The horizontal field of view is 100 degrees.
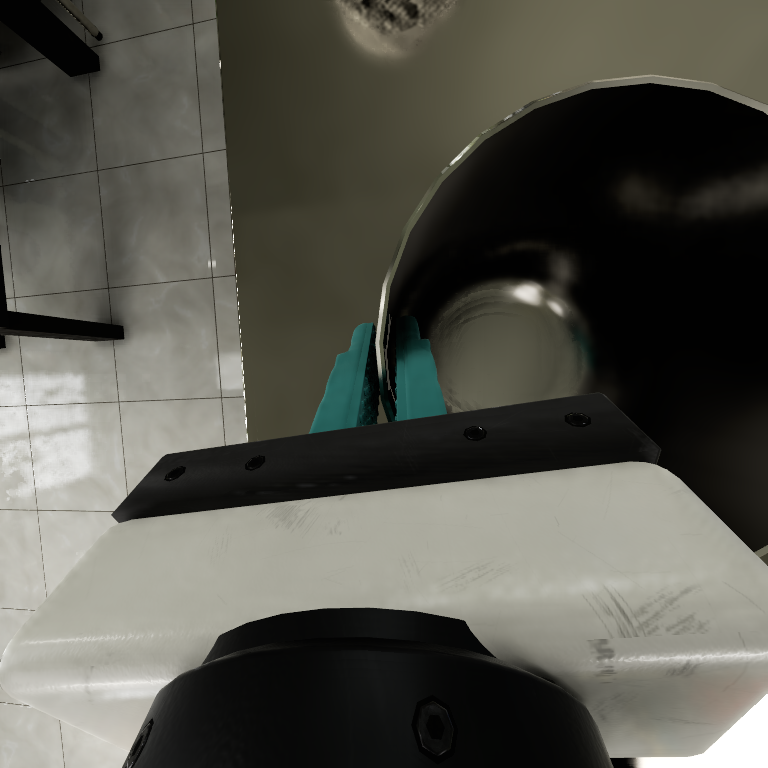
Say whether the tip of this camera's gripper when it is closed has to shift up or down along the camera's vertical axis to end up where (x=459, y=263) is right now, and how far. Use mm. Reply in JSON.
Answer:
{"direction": "up", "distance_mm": 72}

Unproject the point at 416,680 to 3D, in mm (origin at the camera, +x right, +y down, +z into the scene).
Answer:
(3, 28, 31)

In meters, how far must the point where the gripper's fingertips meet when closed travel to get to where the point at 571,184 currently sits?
0.14

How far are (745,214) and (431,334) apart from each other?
0.618ft

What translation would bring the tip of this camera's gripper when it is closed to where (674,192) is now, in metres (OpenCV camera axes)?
(0.148, -0.074, -0.018)

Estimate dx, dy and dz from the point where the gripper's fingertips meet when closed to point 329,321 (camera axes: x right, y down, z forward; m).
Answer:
(-0.062, -0.042, 0.162)

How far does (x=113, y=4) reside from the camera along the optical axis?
1.33 metres

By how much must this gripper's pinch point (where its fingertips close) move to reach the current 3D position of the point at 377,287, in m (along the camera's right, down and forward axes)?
(-0.009, -0.076, 0.152)

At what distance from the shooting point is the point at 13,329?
1.03m

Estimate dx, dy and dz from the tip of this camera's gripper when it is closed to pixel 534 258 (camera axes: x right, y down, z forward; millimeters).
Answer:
(120, -77, 77)

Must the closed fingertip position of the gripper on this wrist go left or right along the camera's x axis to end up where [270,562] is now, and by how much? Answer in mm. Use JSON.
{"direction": "left", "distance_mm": 21}

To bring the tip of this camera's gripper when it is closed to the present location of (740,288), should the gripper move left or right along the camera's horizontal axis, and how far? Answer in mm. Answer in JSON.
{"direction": "right", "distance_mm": 188}

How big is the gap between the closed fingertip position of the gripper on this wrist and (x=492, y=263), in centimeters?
14.2

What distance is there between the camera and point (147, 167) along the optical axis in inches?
52.94

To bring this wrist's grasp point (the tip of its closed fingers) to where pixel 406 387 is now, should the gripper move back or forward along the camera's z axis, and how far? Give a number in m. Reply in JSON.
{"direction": "back", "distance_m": 0.074}

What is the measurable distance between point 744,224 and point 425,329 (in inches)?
7.40

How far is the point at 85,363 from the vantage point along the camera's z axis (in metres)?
1.44

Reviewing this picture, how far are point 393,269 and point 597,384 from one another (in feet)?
0.76

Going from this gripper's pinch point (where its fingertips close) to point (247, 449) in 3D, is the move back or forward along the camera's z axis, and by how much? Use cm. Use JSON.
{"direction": "back", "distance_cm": 10.4}

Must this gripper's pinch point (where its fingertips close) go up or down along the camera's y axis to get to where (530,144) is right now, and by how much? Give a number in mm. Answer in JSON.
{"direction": "up", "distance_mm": 82}
